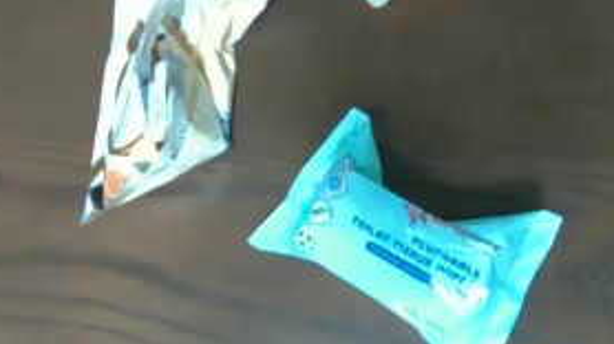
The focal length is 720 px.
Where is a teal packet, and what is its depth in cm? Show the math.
Position in the image: (440, 270)
Edges: (306, 166), (521, 305)
Span in pixels = sqrt((521 - 306)^2 + (305 - 166)^2) = 256 px
Real span ≈ 11.7 cm
Distance from the camera = focal length * real span / span in pixels = 720 * 11.7 / 256 = 32.9 cm
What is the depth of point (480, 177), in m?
0.360
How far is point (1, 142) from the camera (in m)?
0.453
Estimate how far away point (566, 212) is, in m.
0.344
